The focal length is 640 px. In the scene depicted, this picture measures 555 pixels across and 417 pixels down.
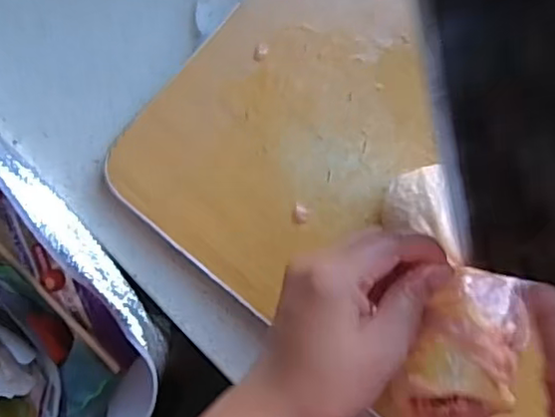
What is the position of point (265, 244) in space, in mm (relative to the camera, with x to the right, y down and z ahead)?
(-10, 24, 442)

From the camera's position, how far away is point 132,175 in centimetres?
42.9

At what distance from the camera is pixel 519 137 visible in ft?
0.96

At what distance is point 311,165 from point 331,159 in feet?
0.05

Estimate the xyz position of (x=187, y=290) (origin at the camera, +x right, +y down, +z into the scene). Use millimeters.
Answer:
(-64, 57, 444)

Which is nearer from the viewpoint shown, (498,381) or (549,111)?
(549,111)

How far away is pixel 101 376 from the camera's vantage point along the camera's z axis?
46.9 cm

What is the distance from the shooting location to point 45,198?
0.42 m

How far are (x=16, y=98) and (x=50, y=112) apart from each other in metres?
0.03

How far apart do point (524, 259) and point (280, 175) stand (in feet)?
0.60

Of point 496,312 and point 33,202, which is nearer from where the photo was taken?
point 496,312

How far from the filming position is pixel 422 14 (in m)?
0.32

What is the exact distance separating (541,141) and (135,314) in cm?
26.7

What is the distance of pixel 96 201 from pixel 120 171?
3.2cm

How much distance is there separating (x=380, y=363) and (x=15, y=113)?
0.30m

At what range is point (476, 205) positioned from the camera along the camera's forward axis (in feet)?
1.07

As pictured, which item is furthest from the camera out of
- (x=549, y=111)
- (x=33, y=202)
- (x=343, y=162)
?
(x=343, y=162)

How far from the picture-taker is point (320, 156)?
455 mm

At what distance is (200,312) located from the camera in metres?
0.45

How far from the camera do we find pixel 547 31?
0.27 metres

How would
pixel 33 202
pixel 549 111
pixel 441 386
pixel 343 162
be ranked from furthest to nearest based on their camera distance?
pixel 343 162 > pixel 33 202 > pixel 441 386 > pixel 549 111

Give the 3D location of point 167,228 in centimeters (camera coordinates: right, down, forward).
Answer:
(-7.6, 1.3, 43.2)

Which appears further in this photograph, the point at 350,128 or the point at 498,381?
the point at 350,128
